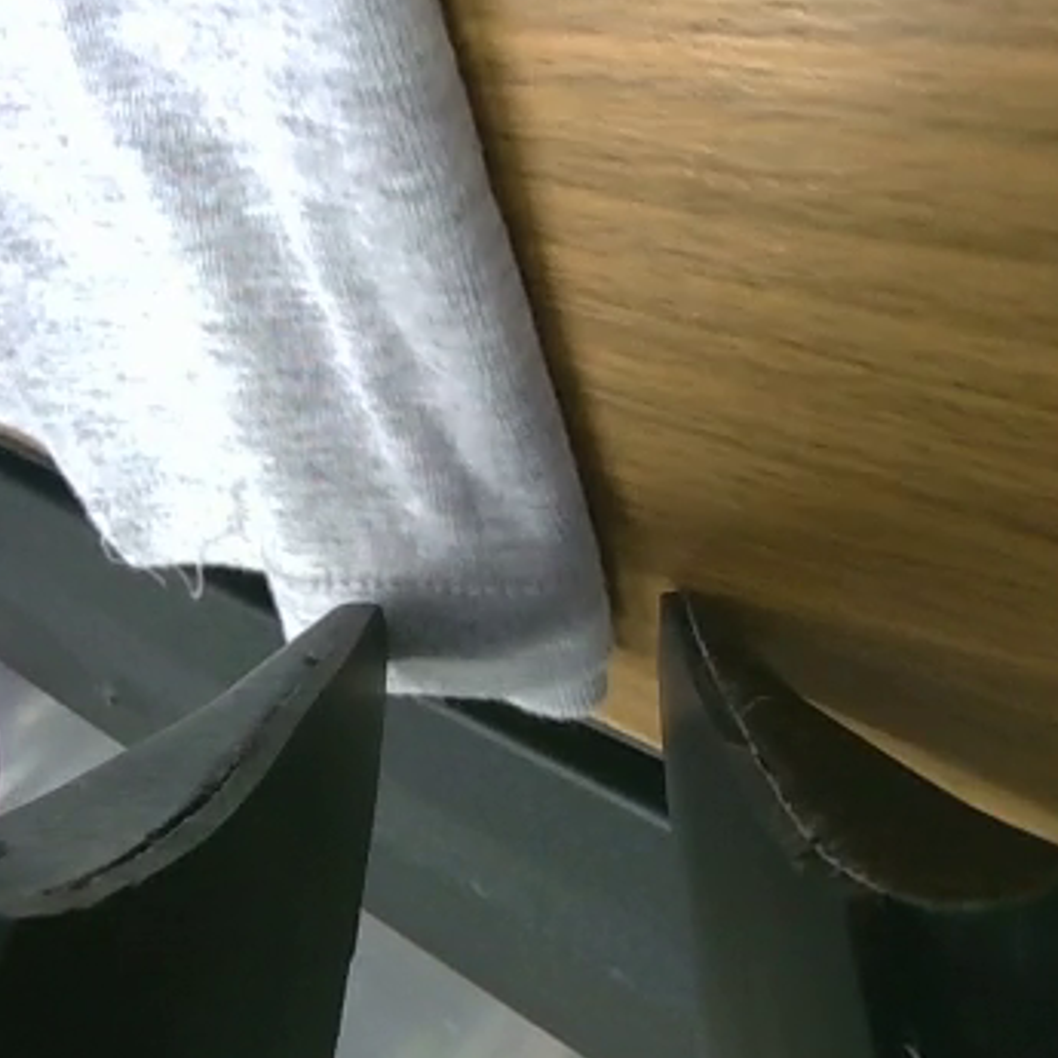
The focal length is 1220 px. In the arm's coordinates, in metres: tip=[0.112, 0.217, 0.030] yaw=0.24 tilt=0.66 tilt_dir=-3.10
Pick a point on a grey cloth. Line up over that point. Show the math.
Grey cloth: at (50, 23)
Spot straight below the gripper: (530, 616)
Gap right in the image ≈ -0.063 m
Gap up in the image ≈ 0.061 m
Image right, in the arm's axes = (cos(yaw), sin(yaw)) = (cos(0.24), sin(0.24)) = (0.971, 0.238)
Image up, in the arm's axes = (-sin(yaw), cos(yaw)) = (-0.238, 0.971)
Move = gap right × image right + gap up × image up = -0.063 × (0.971, 0.238) + 0.061 × (-0.238, 0.971) = (-0.076, 0.044) m
Goal = tip + move = (0.112, 0.217) + (-0.076, 0.044) = (0.036, 0.261) m
Length of the move = √((-0.076)² + 0.044²) = 0.088 m
Already lined up (within 0.02 m)? 0.088 ≥ 0.02, so no
